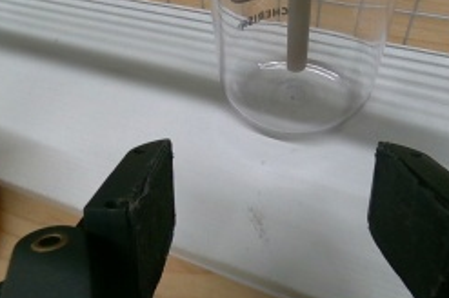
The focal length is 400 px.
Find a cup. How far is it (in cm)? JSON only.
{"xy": [302, 15], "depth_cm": 12.9}
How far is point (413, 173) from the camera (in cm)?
8.5
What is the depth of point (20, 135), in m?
0.20
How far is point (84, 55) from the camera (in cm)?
23.1
